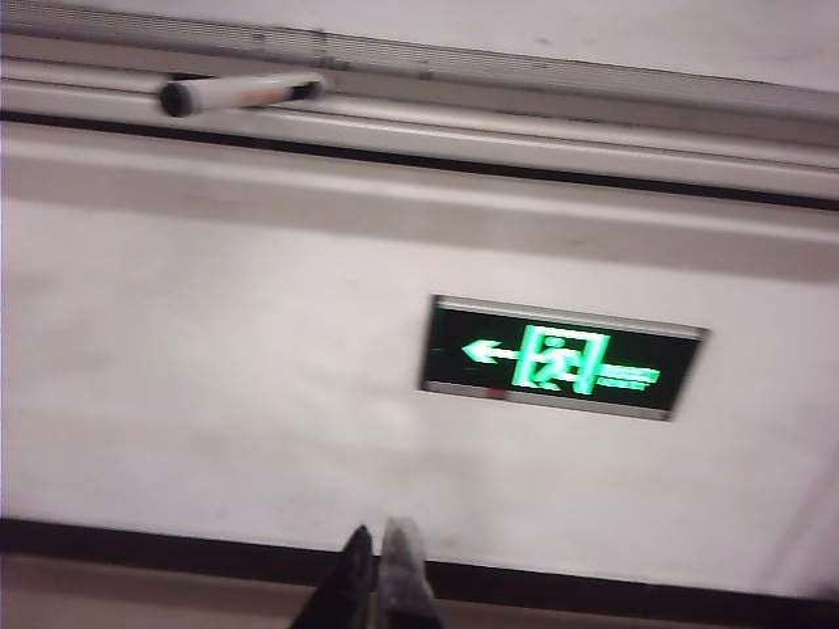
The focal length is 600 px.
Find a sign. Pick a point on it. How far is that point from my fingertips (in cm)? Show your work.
Where the fingertips would meet: at (377, 554), depth ~ 11.1 cm
Sign: at (598, 379), depth ~ 79.0 cm
Forward = object depth - fingertip depth = 79.0 - 11.1 = 67.9 cm
Right of the fingertips ~ 23.5 cm
Down from the fingertips ~ 4.2 cm
Straight-line distance = sqrt(forward**2 + right**2 + down**2) = sqrt(67.9**2 + 23.5**2 + 4.2**2) = 72.0 cm
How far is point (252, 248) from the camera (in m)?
0.620
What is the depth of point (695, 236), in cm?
61.8
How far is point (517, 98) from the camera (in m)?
0.363
